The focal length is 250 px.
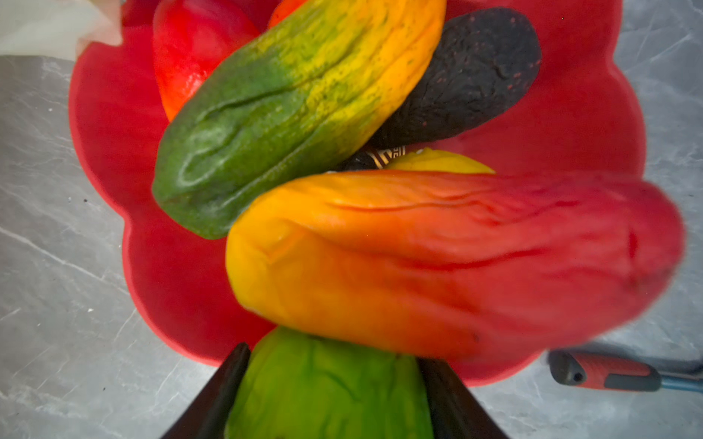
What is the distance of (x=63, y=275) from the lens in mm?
159

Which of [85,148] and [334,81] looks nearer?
[334,81]

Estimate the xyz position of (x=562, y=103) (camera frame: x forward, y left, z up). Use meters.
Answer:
(0.132, -0.108, 0.056)

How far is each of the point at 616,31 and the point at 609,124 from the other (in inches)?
1.45

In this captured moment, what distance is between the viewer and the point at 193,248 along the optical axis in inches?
5.16

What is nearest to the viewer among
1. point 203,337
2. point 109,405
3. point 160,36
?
point 160,36

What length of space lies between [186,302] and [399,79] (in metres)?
0.137

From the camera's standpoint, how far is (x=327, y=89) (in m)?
0.077

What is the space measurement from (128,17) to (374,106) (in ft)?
0.367

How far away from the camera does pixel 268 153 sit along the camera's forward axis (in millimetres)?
81

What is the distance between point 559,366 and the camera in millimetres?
181

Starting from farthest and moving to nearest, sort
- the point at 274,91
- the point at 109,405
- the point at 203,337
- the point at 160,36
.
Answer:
the point at 109,405, the point at 203,337, the point at 160,36, the point at 274,91

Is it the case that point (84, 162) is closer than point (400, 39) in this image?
No

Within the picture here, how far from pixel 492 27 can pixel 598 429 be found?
0.269 m

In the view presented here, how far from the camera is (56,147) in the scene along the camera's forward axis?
150 mm

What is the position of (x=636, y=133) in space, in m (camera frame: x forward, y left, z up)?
(0.120, -0.130, 0.037)

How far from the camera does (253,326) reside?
0.431 feet

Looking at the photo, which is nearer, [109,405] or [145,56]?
[145,56]

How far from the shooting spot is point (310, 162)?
3.54 inches

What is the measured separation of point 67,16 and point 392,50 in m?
0.119

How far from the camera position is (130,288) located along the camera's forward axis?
0.112 metres

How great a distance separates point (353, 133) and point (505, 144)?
11.1 centimetres

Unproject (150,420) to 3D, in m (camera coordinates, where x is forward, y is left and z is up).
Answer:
(0.175, 0.143, -0.134)
